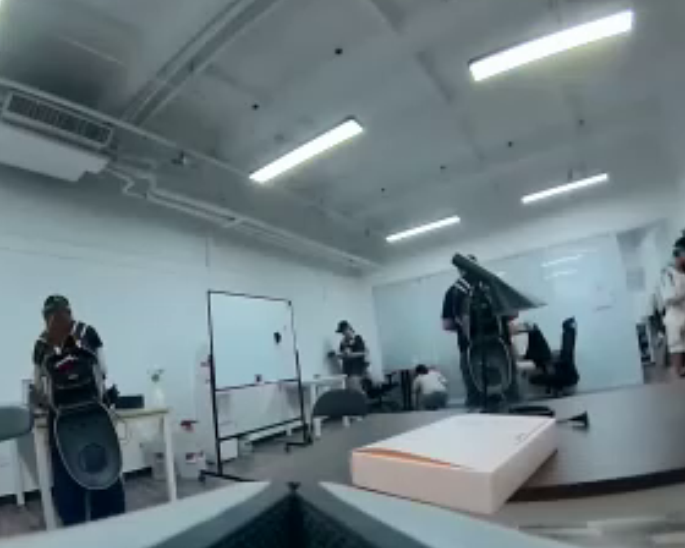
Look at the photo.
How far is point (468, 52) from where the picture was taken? 3.47 metres.
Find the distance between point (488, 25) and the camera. 3.12 metres.
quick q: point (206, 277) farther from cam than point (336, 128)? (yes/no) Yes.
